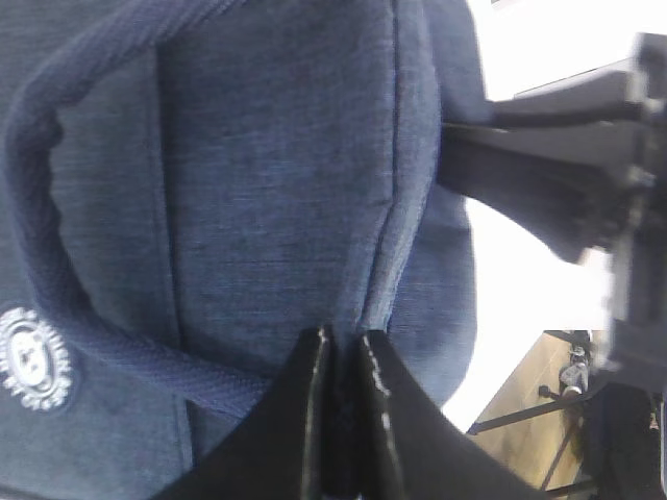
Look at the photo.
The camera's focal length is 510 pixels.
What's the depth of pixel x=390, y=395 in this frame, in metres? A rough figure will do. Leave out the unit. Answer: 0.09
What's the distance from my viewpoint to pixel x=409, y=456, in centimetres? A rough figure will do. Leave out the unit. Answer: 7
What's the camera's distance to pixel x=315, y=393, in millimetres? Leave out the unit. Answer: 89
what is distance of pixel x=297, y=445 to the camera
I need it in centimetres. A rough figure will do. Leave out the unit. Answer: 7
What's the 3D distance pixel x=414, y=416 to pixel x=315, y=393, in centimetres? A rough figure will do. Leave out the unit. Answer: 2
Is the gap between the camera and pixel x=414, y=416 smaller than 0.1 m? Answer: Yes
